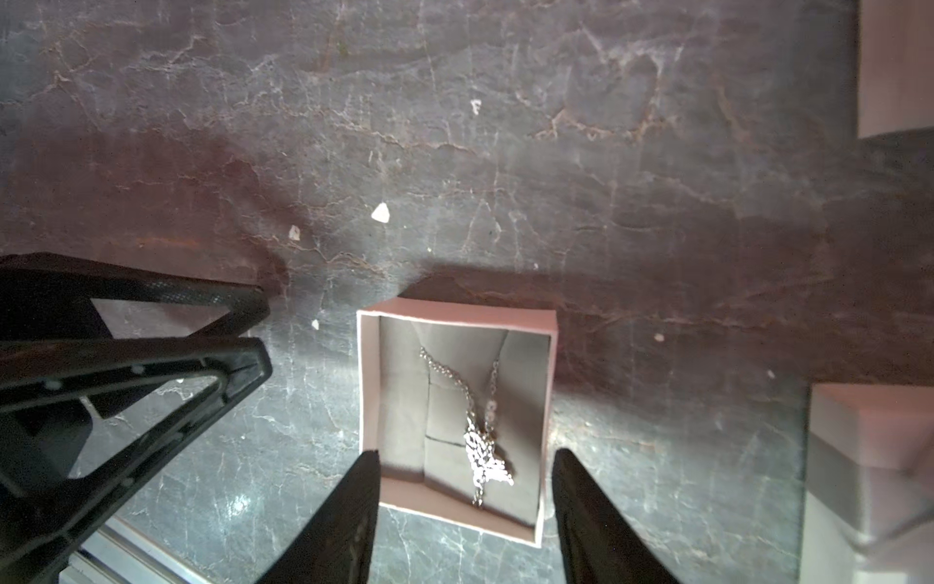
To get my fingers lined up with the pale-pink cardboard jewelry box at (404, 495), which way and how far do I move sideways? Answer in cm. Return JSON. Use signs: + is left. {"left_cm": 2.3}
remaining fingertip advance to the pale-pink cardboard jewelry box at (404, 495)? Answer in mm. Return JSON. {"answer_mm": 19}
